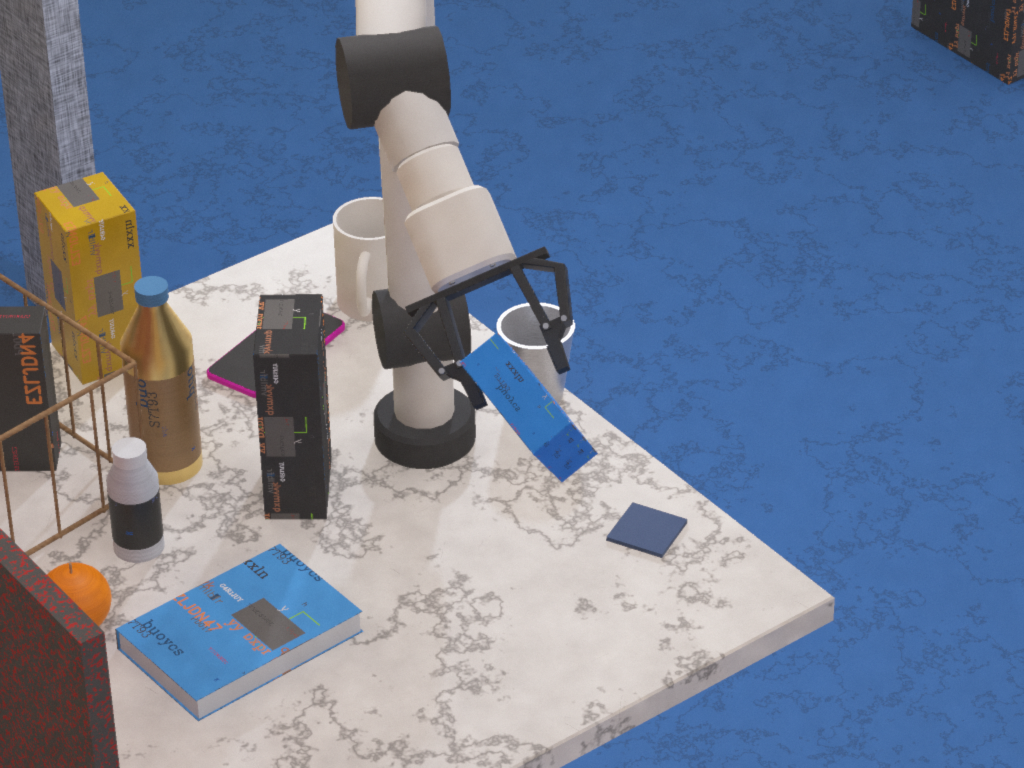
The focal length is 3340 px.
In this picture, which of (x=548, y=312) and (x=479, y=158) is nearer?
(x=548, y=312)

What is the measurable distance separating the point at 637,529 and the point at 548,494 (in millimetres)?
98

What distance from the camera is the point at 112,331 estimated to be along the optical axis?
3.18m

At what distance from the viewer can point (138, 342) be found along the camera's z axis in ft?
9.80

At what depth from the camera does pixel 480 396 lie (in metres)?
2.56

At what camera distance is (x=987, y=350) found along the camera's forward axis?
452.0 centimetres

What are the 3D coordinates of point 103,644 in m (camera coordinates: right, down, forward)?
(-0.291, 0.186, 2.378)

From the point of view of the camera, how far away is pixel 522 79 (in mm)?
5083

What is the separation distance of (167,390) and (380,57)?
0.54 meters

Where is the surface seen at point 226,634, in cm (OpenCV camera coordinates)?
(-24.5, 21.5, 286.9)

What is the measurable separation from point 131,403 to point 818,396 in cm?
160.2

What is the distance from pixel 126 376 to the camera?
3014mm

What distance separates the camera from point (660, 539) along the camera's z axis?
117.88 inches

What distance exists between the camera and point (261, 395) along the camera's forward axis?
294.3cm

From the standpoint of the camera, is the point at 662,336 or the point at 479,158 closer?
the point at 662,336

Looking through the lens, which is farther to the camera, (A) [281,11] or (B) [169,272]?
(A) [281,11]

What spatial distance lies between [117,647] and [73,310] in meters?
0.40
